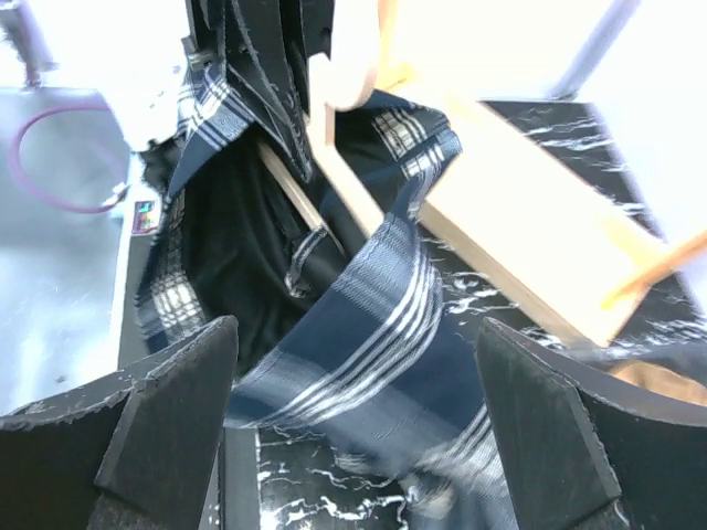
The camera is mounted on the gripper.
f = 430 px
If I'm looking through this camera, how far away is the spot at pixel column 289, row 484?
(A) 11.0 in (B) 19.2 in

(B) 19.2 in

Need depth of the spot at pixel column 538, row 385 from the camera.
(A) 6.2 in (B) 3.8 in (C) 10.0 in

(B) 3.8 in

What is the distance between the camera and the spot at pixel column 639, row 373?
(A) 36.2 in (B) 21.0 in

(B) 21.0 in

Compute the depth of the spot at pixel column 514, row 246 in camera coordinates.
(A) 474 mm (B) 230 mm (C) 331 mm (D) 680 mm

(D) 680 mm

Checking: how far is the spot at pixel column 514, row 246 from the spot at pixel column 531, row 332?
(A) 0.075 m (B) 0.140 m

(B) 0.140 m

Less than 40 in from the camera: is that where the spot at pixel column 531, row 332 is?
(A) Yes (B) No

(A) Yes

